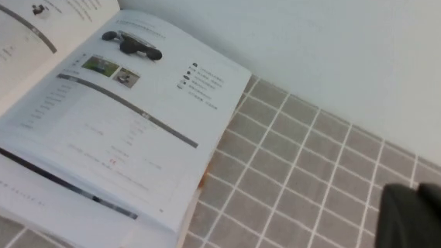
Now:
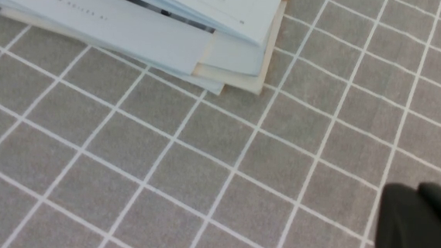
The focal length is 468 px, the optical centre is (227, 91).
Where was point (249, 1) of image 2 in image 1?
[169, 191]
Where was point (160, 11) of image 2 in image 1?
[92, 197]
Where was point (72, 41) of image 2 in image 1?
[11, 223]
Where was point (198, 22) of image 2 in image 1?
[123, 209]
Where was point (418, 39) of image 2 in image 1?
[306, 227]
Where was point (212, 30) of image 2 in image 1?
[135, 216]
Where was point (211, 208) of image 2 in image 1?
out of view
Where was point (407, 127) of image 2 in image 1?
out of view
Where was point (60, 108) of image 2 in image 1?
out of view
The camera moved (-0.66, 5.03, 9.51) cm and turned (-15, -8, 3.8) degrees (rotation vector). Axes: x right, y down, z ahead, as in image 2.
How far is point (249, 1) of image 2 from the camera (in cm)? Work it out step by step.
Same point in image 1: (169, 191)
Lens distortion: small
Without the rotation = (169, 191) rotated by (15, 8, -3.8) degrees = (238, 68)
Shift in y = 68 - 1 = 67 px
Pixels from centre = 68 - 91 = -23 px
Depth = (focal length × move down - pixels from centre × move ahead) / shift = (468 × 5.03 - (-23) × 9.51) / 67 = (2354.04 - (-218.73)) / 67 = 2572.77 / 67 = 38.4 cm
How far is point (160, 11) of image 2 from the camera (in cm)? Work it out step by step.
Same point in image 1: (92, 197)
Lens distortion: small
Without the rotation = (92, 197) rotated by (15, 8, -3.8) degrees = (166, 77)
Shift in y = 77 - 11 = 66 px
Pixels from centre = 77 - 91 = -14 px
Depth = (focal length × move down - pixels from centre × move ahead) / shift = (468 × 5.03 - (-14) × 9.51) / 66 = (2354.04 - (-133.14)) / 66 = 2487.18 / 66 = 37.7 cm
